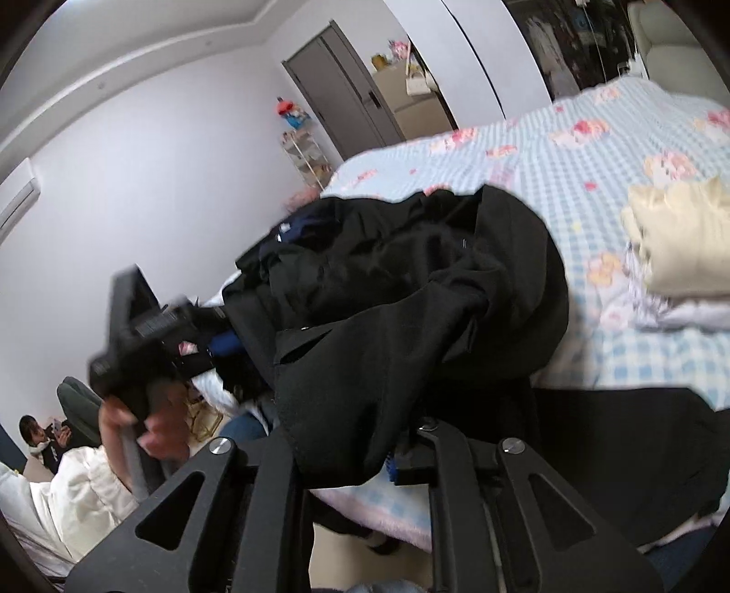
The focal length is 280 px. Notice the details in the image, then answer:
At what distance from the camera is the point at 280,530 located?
0.041 meters

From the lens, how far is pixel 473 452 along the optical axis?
0.070 meters

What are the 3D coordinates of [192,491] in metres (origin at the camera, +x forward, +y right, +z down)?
(0.051, -0.045, 0.050)

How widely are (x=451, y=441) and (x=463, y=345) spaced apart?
0.044 m

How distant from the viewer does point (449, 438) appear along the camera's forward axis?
7.4 centimetres

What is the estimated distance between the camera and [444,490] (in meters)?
0.054

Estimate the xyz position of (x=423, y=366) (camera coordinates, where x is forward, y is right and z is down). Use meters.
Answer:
(0.088, 0.019, 0.021)

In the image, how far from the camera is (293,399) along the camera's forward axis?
0.078 meters

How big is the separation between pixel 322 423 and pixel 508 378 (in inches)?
4.76

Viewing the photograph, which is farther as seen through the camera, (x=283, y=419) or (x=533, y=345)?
(x=533, y=345)

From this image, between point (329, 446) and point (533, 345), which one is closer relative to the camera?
point (329, 446)

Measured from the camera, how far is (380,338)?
9.6cm

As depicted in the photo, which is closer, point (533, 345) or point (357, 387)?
point (357, 387)

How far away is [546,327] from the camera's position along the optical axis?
0.156 m

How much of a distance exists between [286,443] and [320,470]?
0.041 feet

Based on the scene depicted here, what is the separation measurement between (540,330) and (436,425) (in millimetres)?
118

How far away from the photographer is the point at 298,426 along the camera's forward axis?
7.4 centimetres
